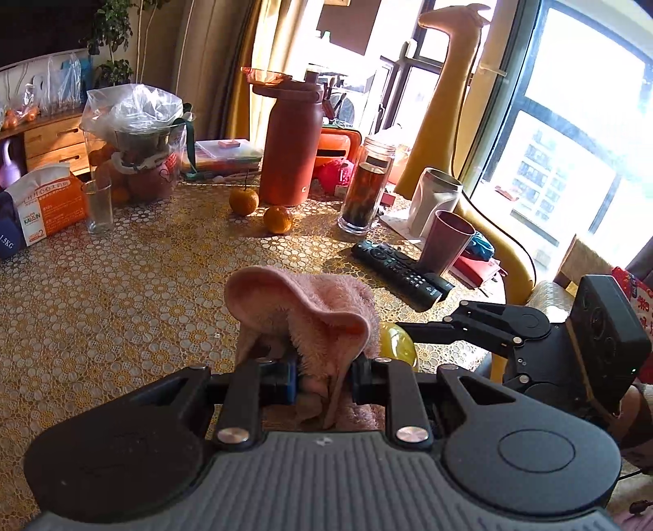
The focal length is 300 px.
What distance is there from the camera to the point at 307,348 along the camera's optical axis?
0.116 metres

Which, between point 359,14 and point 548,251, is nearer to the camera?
point 359,14

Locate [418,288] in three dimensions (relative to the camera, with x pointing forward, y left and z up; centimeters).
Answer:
(44.2, -14.3, -2.4)

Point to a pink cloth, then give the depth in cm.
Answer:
(310,311), 12.3 cm

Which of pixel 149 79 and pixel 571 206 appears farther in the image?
pixel 571 206

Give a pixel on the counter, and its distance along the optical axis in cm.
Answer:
[123,294], 31.4 cm

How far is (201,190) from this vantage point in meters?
0.562

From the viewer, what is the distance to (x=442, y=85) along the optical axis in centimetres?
85.7

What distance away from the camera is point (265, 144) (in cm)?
52.9

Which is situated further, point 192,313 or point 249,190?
point 249,190

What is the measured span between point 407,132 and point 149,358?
9.648ft

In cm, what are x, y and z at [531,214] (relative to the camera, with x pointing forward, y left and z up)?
(220.5, -182.9, 51.4)

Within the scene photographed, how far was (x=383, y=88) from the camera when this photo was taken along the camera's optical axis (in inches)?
95.10

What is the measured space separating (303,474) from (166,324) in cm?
30.4

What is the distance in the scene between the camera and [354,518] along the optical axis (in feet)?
0.126

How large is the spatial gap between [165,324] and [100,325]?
80 millimetres

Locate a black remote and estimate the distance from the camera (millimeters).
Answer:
(402, 274), 460 millimeters

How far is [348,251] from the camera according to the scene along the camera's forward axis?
0.509m

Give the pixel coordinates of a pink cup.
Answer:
[445, 241]

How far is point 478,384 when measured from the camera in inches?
3.11

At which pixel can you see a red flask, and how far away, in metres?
(292,151), 0.517 metres

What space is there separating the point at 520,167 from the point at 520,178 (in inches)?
3.95
